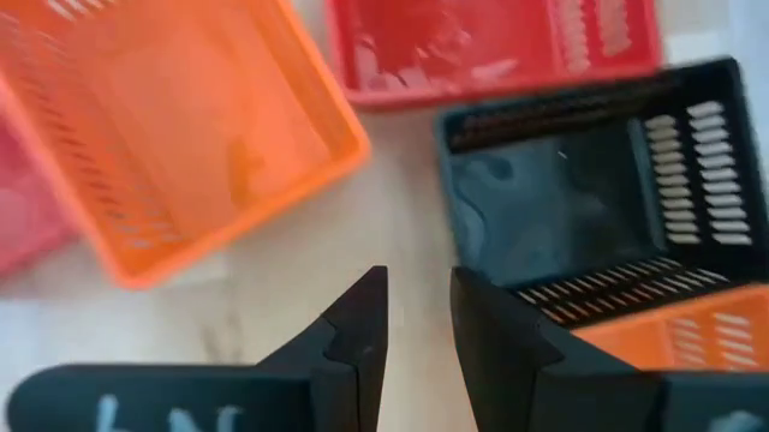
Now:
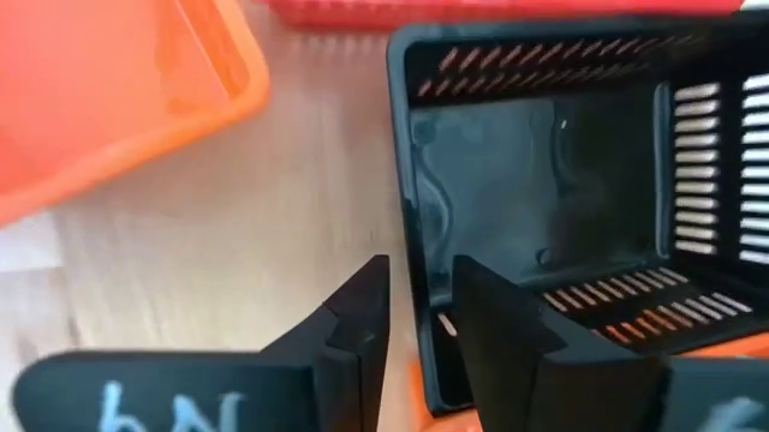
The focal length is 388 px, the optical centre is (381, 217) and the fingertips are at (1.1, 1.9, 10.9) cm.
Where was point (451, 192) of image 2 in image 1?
[485, 212]
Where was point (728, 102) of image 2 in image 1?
[682, 129]
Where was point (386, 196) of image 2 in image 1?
[441, 217]
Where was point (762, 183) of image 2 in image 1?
[720, 182]
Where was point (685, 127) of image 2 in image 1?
[656, 147]
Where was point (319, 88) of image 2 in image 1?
[394, 148]
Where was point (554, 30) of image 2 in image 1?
[539, 97]
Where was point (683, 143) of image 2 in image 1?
[657, 159]
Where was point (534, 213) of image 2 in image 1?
[549, 223]
